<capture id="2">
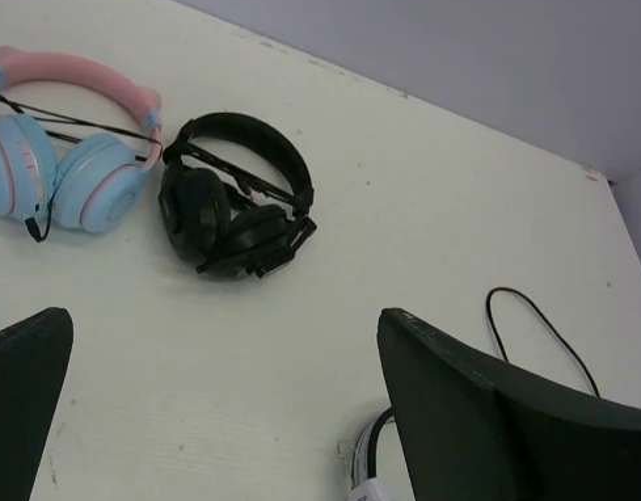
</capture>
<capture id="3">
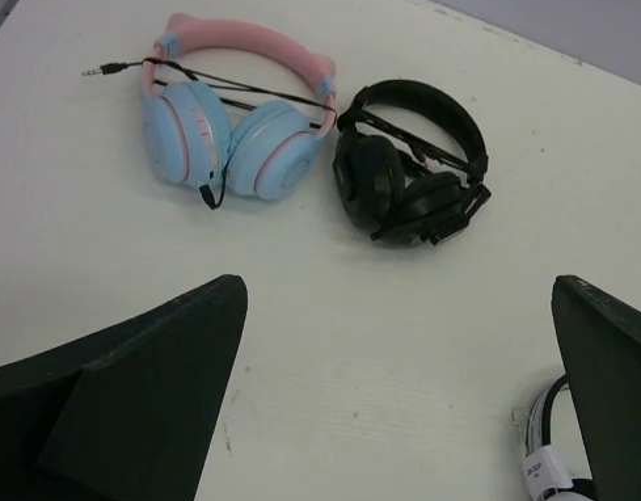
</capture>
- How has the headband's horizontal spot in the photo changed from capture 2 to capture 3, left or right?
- right
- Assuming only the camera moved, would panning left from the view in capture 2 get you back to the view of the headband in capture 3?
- yes
